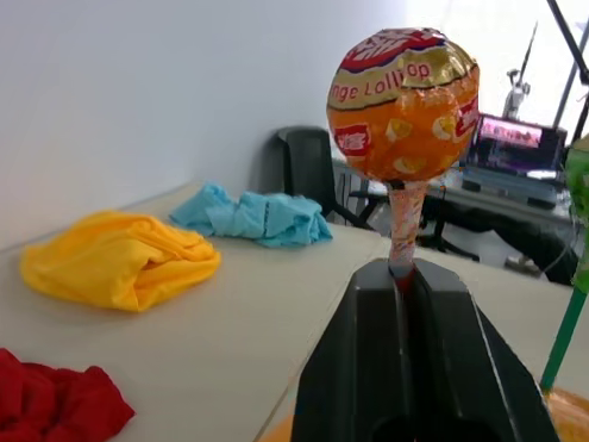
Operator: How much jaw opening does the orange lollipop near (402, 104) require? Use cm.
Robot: 3.1
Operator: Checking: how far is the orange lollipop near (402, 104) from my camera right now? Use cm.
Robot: 9.1
